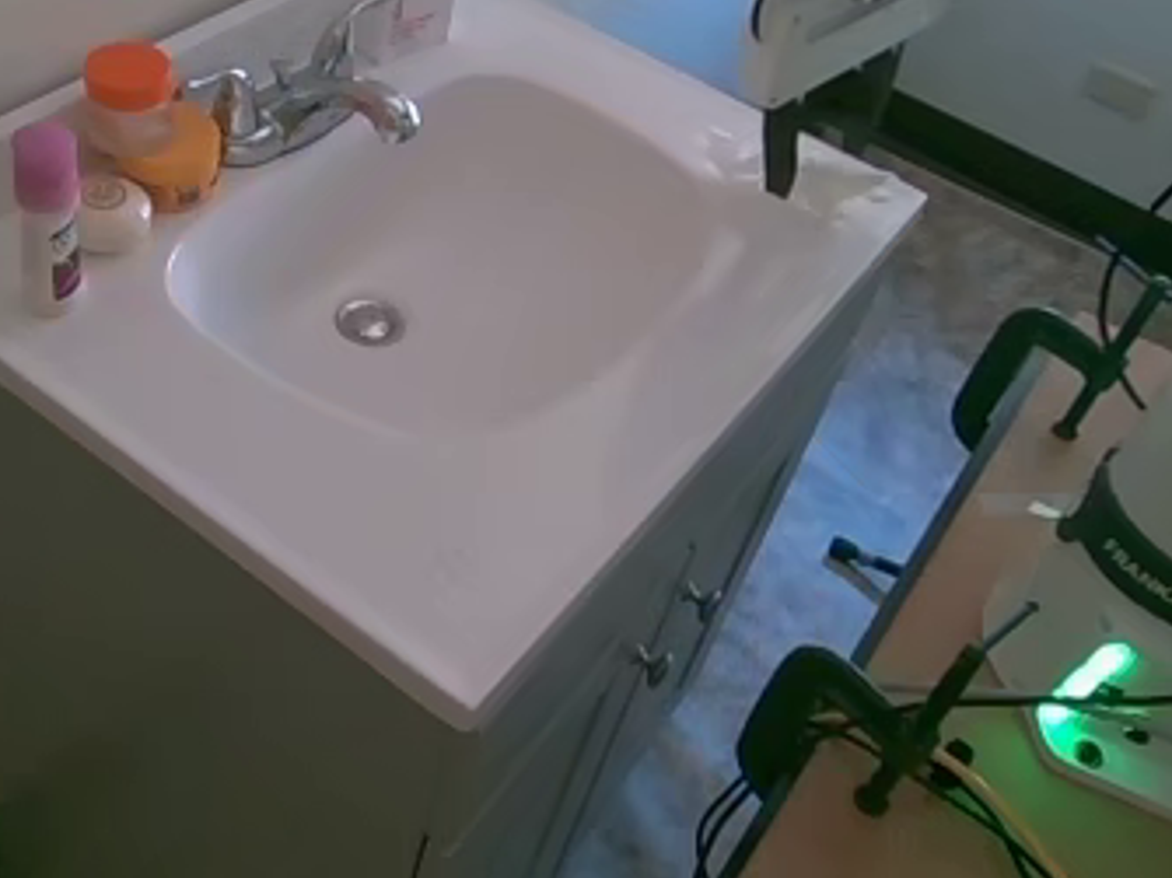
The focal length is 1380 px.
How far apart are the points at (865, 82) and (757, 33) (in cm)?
16.5
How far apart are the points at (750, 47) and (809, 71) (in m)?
0.051
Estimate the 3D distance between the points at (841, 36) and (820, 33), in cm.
2.4
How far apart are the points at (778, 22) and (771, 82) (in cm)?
4.0
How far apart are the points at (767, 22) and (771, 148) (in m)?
0.126
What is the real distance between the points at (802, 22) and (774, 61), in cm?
3.0
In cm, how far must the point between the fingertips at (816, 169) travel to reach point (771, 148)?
6.5
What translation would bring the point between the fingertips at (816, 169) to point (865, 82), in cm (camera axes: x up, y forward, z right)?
6.3, -1.9, 3.1
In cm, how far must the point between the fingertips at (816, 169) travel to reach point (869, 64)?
8.5
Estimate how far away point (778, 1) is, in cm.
89.2
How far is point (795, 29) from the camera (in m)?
0.897
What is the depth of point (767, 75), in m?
0.909
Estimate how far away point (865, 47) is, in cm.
96.4
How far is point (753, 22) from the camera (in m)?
0.894
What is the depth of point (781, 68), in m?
0.909
